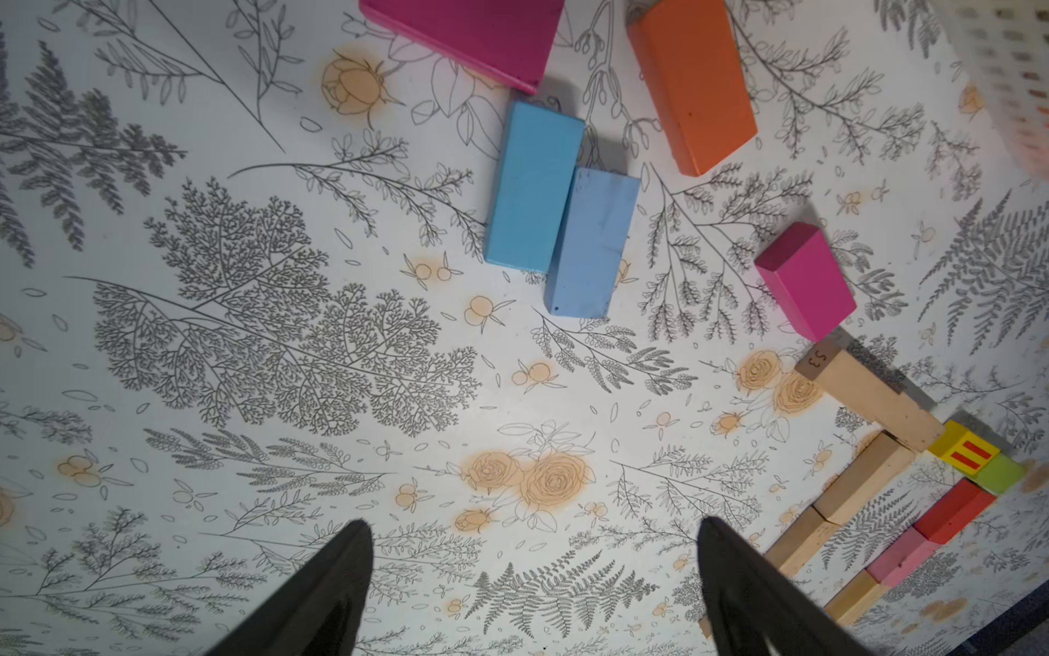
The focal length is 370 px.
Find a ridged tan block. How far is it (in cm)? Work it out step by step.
Location: (879, 463)
Opposite edges: (827, 519), (899, 443)
Apparent span = √((899 - 827)² + (519 - 443)²) = 105 px
Physical span ≈ 7.4 cm
Depth = focal length × physical span / apparent span = 370 × 7.4 / 105 = 26.1 cm
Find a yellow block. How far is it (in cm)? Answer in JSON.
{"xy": [963, 449], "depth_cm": 28.5}
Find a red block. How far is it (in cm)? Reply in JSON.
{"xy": [945, 522], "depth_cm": 33.2}
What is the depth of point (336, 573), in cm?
7.8
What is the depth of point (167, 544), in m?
0.196
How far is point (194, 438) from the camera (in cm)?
17.4
